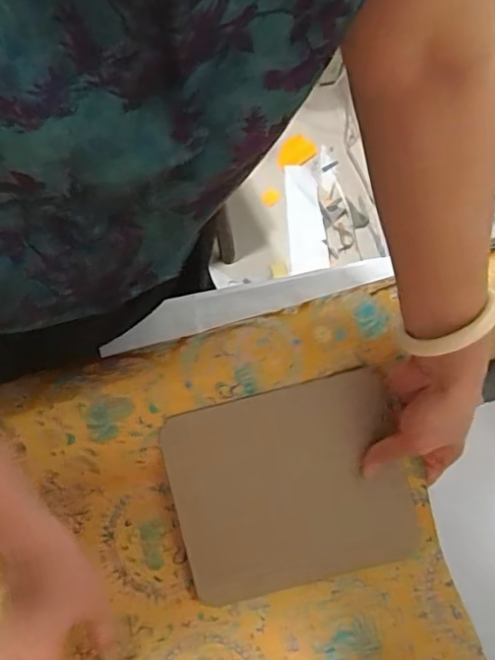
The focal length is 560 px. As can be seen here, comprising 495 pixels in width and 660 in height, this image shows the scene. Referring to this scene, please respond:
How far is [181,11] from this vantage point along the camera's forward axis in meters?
0.20

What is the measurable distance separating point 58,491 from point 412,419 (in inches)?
11.95

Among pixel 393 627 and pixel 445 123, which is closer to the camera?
pixel 445 123

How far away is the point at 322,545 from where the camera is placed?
0.51 m

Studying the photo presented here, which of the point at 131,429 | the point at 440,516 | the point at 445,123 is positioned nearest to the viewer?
the point at 445,123

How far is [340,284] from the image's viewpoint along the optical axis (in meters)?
0.62

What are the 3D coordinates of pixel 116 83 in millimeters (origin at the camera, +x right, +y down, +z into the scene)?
(-52, -97, 216)

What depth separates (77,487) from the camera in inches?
18.60

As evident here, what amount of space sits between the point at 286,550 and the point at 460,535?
0.16 metres

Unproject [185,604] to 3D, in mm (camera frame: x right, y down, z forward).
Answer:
(-57, 240, 497)

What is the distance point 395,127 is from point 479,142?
0.171 ft

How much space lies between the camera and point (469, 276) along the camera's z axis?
404 millimetres

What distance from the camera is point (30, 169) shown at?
221 millimetres

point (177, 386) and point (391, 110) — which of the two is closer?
point (391, 110)

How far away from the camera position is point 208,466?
495 millimetres

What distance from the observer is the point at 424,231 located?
1.316 ft

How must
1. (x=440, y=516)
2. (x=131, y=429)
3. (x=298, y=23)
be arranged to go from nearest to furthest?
(x=298, y=23) → (x=131, y=429) → (x=440, y=516)

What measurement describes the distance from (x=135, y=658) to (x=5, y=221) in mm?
405

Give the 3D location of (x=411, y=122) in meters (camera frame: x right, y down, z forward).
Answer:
(0.102, -0.132, 0.365)

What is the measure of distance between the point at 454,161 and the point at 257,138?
6.11 inches

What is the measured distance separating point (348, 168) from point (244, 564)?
1.21 m

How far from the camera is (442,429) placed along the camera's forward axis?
0.47m

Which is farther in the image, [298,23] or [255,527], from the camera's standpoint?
[255,527]
